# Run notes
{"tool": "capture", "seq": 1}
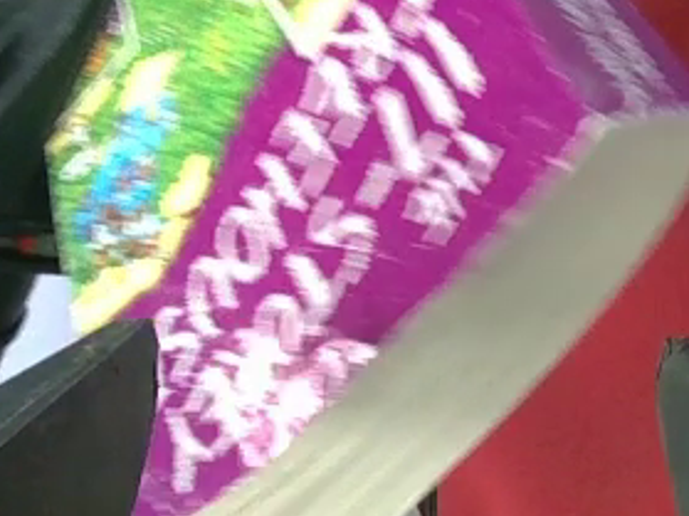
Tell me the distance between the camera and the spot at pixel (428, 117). 15.5 centimeters
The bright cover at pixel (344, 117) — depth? 17.0 centimeters
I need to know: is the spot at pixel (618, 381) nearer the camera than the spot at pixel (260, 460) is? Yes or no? no
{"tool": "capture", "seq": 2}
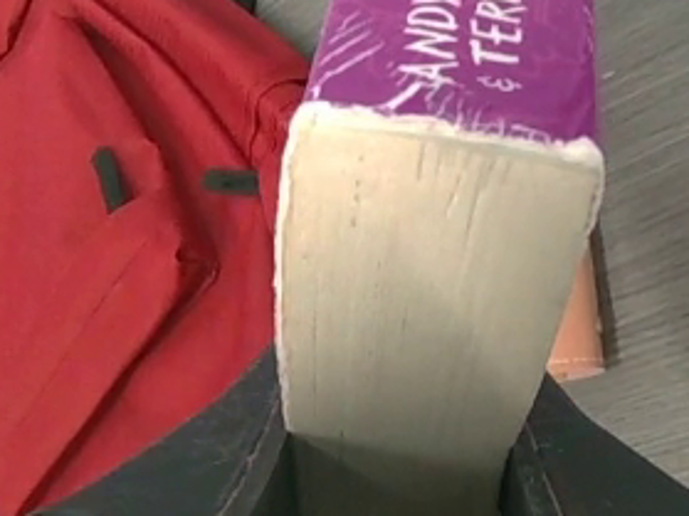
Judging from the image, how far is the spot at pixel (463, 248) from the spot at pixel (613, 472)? 2.8 centimeters
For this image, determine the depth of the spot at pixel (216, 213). 41.6 centimeters
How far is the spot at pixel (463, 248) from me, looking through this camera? 8.1 centimeters
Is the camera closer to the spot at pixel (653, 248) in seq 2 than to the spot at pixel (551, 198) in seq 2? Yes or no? no
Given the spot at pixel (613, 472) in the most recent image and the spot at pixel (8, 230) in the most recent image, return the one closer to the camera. the spot at pixel (613, 472) in the most recent image
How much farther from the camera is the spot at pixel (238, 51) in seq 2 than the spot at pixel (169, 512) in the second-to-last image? 22.4 centimeters
